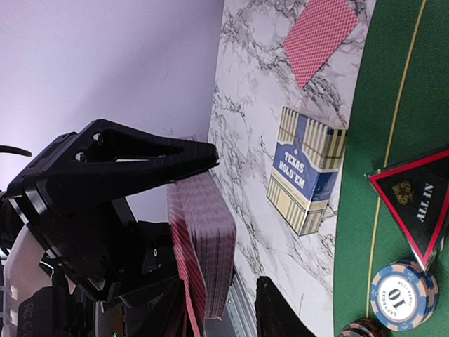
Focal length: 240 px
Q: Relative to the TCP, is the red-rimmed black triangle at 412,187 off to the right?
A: Yep.
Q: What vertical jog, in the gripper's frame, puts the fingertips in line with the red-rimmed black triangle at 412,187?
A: 0.037 m up.
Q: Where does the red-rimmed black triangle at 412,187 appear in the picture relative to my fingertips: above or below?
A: Above.
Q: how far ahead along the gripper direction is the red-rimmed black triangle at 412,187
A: 0.017 m.
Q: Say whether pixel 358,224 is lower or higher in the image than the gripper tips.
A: Higher.
